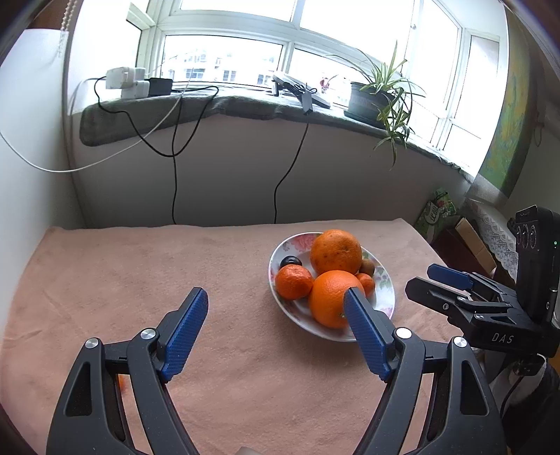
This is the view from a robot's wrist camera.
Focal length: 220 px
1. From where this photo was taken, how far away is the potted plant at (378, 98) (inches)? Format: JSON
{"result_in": 17.5}
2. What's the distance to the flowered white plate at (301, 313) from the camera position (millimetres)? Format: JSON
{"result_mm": 231}
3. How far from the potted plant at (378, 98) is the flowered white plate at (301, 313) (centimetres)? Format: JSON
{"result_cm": 55.7}
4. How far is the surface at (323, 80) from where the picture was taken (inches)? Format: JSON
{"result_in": 37.8}
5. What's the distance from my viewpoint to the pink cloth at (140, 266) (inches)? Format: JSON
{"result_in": 9.8}
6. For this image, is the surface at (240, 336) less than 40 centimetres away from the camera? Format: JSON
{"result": true}
